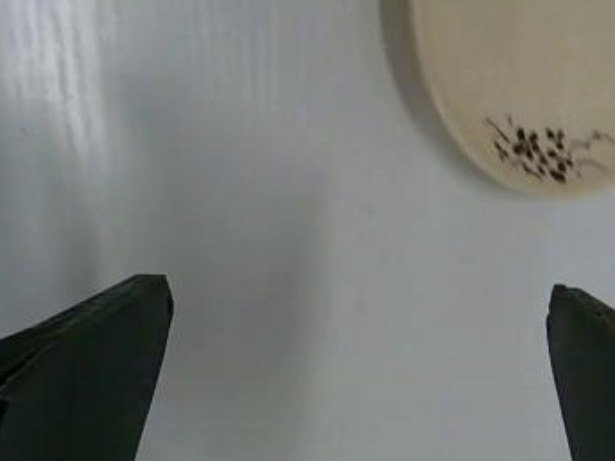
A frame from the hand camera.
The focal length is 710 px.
The point at (427,196) is how far from the camera? Give it in inches. Roughly is fine. Format: JSON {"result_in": 10}
The point at (499,287) is how far from the camera? Give it in inches. Roughly is fine. Format: JSON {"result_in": 11}
The point at (4,420) is how far from the camera? Give it in inches. Roughly is fine. Format: JSON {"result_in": 4}
The point at (327,377) is how far from the camera? Give it in inches. Roughly is fine. Format: JSON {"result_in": 10}
The point at (508,200) is how far from the camera? Give it in inches. Roughly is fine. Format: JSON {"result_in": 11}
The point at (427,27) is how far from the camera? Give it in inches. Roughly is fine. Format: JSON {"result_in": 9}
Tell me the distance between the point at (427,27) and the point at (277,275). Give it in inches. Roughly is fine. Format: JSON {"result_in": 4}
How far away from the viewer does the point at (277,275) sit? Give it in inches. Roughly is fine. Format: JSON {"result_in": 9}
